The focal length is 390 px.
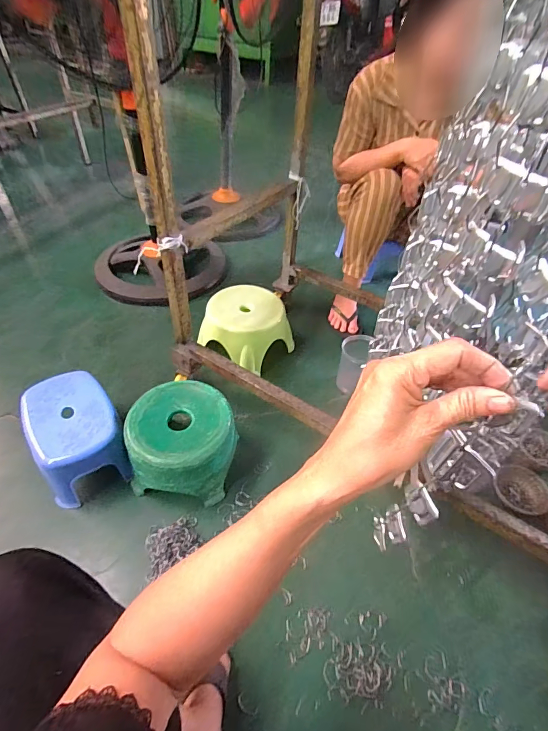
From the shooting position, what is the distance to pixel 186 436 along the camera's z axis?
74.9 centimetres

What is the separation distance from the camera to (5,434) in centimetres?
88.2

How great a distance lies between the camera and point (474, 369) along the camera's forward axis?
9.04 inches

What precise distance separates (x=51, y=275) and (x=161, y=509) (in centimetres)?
108.5

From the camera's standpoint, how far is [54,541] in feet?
2.411

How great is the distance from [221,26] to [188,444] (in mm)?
1464

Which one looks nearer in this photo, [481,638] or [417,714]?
[417,714]

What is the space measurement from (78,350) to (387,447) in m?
1.157

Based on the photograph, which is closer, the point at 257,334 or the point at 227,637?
the point at 227,637

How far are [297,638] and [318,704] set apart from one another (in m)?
0.089

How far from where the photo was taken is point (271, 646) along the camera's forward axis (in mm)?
646

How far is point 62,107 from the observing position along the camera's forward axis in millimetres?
2045

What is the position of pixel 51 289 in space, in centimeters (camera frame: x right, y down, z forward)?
(-78.9, -26.9, 136.7)

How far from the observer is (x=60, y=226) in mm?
1738

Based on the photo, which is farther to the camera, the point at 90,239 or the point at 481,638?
the point at 90,239

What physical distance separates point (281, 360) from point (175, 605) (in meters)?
0.904

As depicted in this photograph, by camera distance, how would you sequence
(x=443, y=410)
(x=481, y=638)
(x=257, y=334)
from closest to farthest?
(x=443, y=410) → (x=481, y=638) → (x=257, y=334)

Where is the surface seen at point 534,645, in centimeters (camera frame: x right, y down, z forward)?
(44.6, 47.9, 66.0)

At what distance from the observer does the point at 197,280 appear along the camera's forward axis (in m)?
1.429

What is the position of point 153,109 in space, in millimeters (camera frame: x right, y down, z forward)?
(-185, -394, 594)

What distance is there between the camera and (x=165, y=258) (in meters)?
0.763

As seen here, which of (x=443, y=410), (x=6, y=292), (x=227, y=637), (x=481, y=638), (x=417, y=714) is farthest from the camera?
(x=6, y=292)

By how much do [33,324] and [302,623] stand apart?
1.112 meters
